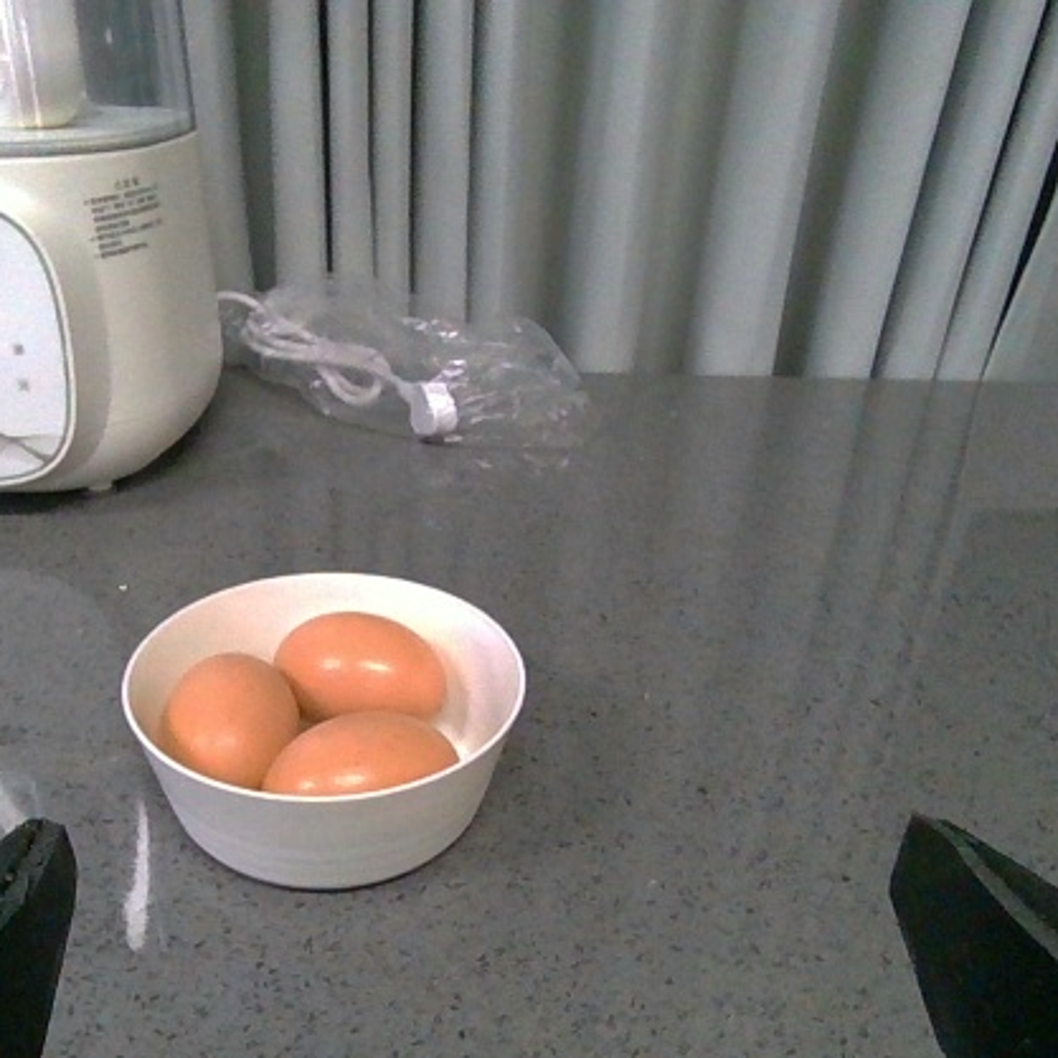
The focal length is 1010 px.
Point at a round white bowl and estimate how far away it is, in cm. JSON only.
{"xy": [282, 838], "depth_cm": 26.7}
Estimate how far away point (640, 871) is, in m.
0.298
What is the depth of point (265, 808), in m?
0.257
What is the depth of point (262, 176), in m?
0.688
